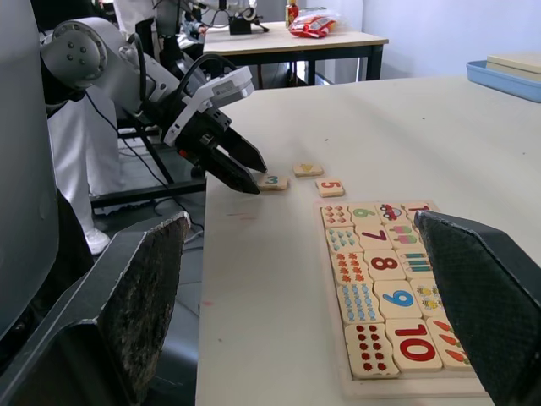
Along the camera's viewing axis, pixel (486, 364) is 0.071 m out.
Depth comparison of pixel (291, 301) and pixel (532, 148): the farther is pixel (532, 148).
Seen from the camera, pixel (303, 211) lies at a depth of 0.350 m.
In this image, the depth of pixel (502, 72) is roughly 0.676 m.
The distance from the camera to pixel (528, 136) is 0.476 m.
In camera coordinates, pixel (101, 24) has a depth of 0.322 m.
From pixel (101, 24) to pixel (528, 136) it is 0.575 m.
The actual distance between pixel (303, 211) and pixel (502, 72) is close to 0.620 m.
